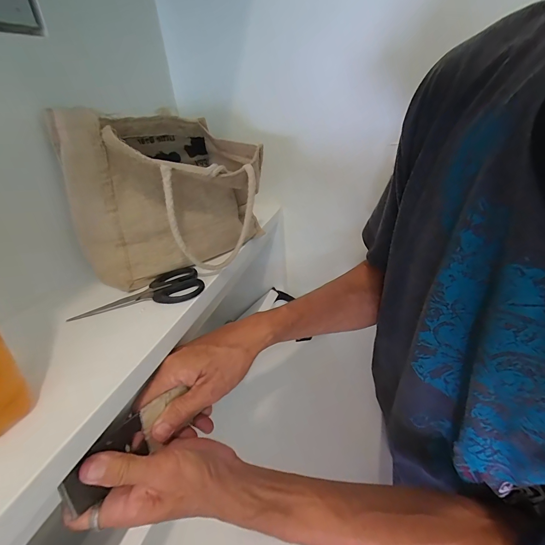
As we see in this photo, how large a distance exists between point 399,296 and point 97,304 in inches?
12.10

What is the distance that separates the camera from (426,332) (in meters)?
0.26

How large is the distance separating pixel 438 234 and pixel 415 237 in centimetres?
3.0

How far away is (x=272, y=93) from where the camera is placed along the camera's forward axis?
0.60 m

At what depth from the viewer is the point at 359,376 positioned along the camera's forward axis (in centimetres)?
55.6

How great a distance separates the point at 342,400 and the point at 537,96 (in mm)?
490

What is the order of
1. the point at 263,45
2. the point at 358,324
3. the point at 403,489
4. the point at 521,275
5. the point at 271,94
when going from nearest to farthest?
the point at 521,275 < the point at 403,489 < the point at 358,324 < the point at 263,45 < the point at 271,94

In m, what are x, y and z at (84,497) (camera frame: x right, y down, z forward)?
(-0.146, 0.175, 0.242)

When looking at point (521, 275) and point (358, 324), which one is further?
point (358, 324)

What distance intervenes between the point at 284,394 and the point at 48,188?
457mm

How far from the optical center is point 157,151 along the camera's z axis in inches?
16.78

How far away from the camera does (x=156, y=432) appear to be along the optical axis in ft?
0.89

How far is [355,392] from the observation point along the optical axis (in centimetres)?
54.3

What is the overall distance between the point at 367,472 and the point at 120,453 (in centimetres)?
37.2

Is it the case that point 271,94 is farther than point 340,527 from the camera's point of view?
Yes

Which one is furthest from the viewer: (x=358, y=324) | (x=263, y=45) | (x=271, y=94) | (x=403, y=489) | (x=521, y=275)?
(x=271, y=94)

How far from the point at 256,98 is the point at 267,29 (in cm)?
11.5

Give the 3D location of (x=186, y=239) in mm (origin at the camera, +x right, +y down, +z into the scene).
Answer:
(-99, -38, 359)

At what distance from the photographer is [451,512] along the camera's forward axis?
0.26m

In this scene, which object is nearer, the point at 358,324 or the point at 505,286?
the point at 505,286

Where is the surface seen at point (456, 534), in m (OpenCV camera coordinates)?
(0.145, 0.207, 0.246)

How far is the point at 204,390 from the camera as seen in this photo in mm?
279

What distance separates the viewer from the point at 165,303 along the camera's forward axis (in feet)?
1.05
